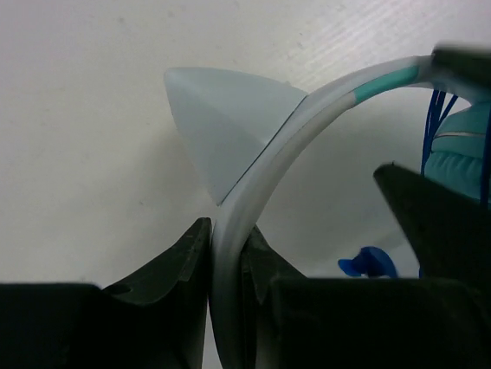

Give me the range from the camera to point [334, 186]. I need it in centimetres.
~24.4 cm.
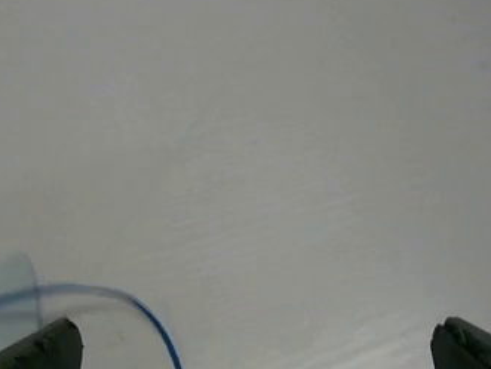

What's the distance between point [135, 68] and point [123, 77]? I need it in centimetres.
~0.7 cm.
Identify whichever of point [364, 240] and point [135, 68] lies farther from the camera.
Point [135, 68].
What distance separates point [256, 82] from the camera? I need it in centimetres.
~25.2 cm.
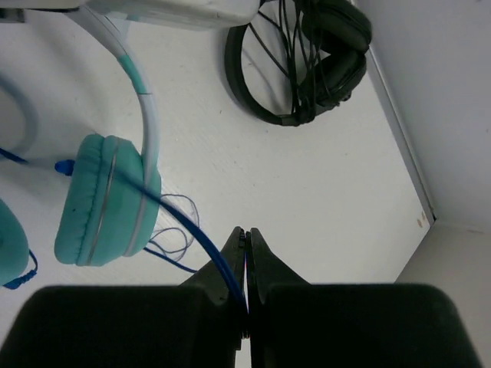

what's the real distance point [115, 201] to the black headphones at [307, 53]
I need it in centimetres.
~32.1 cm.
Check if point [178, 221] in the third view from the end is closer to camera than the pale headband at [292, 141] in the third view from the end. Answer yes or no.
No.
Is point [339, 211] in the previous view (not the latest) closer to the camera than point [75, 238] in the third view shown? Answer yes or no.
No.
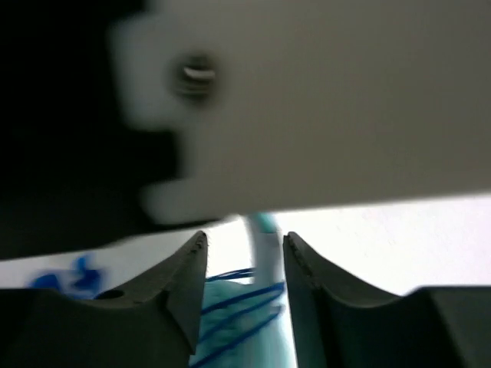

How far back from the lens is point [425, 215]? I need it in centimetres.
~34.7 cm.
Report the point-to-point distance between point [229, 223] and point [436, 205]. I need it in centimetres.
~25.3 cm.
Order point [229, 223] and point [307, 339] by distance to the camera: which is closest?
Point [307, 339].
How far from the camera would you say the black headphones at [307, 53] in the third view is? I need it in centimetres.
~39.3 cm.
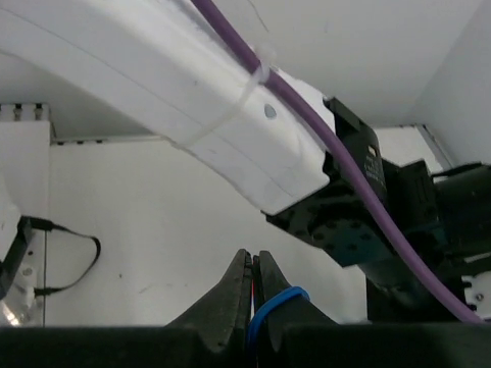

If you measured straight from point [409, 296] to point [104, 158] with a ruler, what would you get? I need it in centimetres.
~49.6 cm.
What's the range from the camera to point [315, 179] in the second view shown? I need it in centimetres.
~23.0 cm.
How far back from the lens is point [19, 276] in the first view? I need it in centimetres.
~27.7 cm.
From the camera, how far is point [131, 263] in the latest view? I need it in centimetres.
~53.5 cm.
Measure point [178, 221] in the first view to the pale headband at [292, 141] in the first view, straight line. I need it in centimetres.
~17.4 cm.
